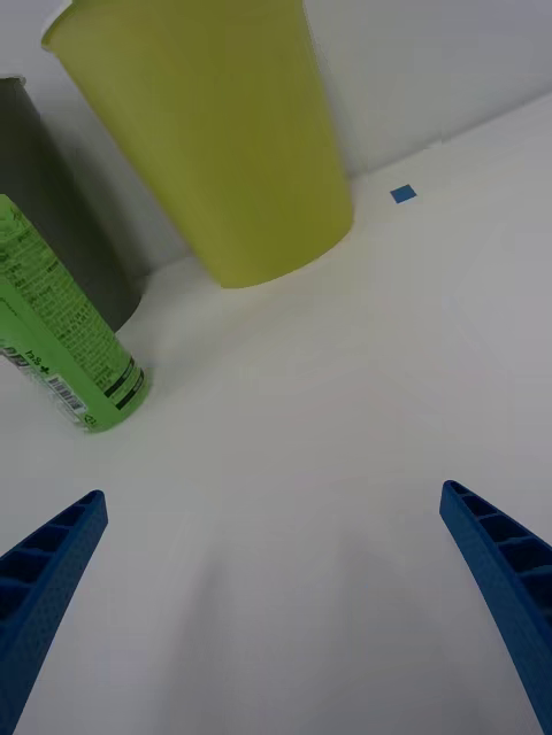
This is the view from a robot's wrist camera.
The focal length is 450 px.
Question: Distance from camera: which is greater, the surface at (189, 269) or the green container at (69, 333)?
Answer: surface at (189, 269)

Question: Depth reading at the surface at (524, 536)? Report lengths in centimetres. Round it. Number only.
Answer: 11

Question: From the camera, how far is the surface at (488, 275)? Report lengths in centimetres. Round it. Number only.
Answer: 28

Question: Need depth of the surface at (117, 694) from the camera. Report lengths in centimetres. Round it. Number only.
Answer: 17

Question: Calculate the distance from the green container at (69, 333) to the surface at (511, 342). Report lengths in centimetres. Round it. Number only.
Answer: 26

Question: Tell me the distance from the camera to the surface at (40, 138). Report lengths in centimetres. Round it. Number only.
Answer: 40

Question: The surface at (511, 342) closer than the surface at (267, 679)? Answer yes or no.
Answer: no

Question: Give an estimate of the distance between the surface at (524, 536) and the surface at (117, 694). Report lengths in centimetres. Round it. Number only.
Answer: 16

